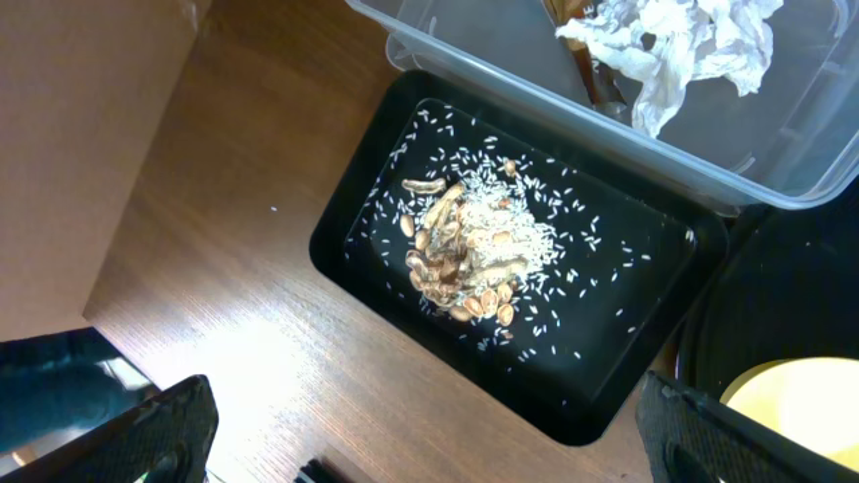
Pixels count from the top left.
To center on the black tray at pixel column 565, row 388, the arm must translate right.
Along the tool axis, the black tray at pixel column 565, row 388 sits beyond the tool tip by 18.5 cm.
